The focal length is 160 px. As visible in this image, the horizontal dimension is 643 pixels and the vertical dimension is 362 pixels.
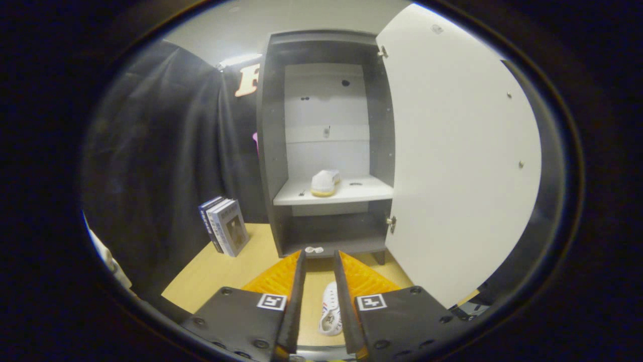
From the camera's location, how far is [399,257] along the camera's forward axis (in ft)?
1.282

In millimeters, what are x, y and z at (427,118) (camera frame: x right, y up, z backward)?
(197, 152, -248)

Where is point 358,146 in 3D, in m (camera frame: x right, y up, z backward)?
(0.137, 0.201, -0.665)

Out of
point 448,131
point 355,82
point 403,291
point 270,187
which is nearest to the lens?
point 403,291

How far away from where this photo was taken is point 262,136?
1.192 ft

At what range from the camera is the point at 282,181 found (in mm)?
561

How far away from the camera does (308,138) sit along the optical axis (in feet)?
2.125

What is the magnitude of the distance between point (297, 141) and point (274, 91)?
0.263 metres

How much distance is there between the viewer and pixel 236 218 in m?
0.642

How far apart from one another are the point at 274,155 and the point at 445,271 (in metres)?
0.548

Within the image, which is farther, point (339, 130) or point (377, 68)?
point (339, 130)

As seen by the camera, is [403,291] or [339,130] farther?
[339,130]

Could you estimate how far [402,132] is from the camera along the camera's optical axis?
350 mm

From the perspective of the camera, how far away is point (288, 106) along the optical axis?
59.9 cm

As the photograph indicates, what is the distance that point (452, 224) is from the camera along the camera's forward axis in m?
0.216

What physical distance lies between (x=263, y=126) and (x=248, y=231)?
68.9 cm

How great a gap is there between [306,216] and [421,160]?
551 millimetres

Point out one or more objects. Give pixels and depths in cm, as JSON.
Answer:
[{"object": "grey shoe cabinet", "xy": [321, 146], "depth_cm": 66.0}, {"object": "wooden table", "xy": [215, 274], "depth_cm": 45.8}]
